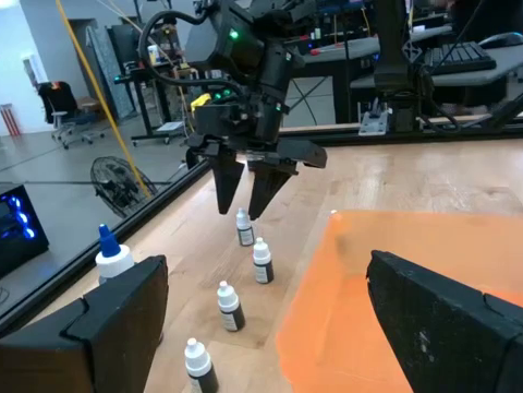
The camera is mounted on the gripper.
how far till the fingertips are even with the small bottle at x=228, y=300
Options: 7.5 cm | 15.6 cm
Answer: 15.6 cm
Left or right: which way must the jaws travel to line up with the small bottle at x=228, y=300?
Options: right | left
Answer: left
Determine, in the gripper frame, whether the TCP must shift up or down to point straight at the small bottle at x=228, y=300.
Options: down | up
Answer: down
